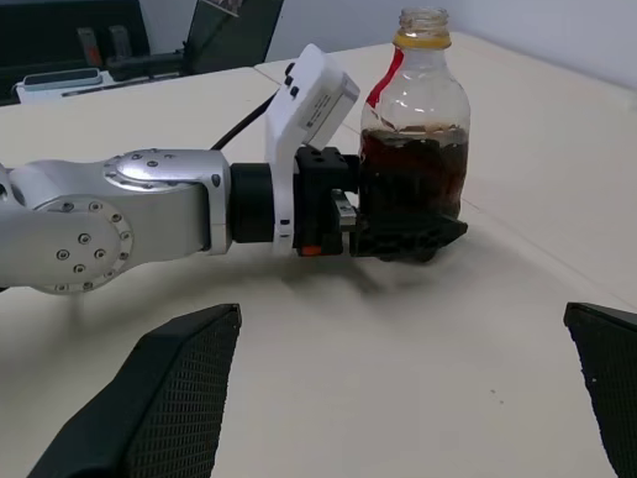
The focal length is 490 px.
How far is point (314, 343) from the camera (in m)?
0.28
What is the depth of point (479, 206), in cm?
39.8
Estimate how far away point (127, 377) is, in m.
0.07
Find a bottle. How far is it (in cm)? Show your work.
Pixel: (416, 111)
Opposite edges: (412, 212), (419, 9)
Size in the image = √((419 − 412)² + (212 − 9)²) = 203 px
Physical size ≈ 11.1 cm
Depth = focal length × physical size ÷ size in the image = 490 × 11.1 ÷ 203 = 26.8 cm
